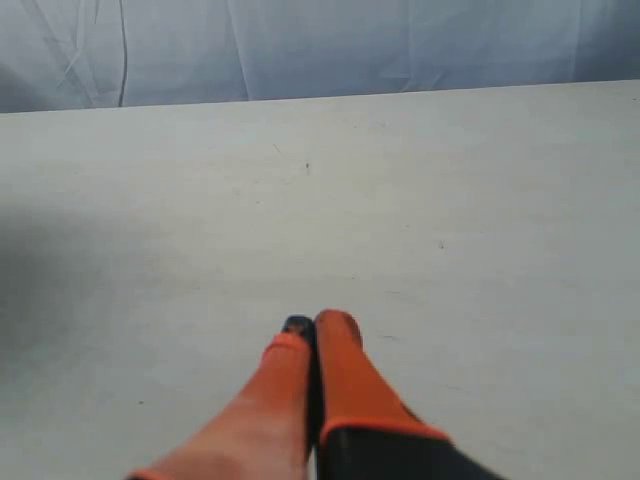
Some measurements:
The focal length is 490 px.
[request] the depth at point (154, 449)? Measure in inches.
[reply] Roughly 11.2 in.
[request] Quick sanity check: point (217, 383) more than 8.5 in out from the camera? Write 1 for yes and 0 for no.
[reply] 1
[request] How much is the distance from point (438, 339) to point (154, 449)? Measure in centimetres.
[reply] Roughly 18.5 cm.
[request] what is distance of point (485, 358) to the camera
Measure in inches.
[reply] Roughly 12.1 in.
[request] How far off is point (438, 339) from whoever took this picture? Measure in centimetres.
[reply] Roughly 32.4 cm.
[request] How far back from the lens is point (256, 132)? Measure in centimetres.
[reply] Roughly 59.9 cm.
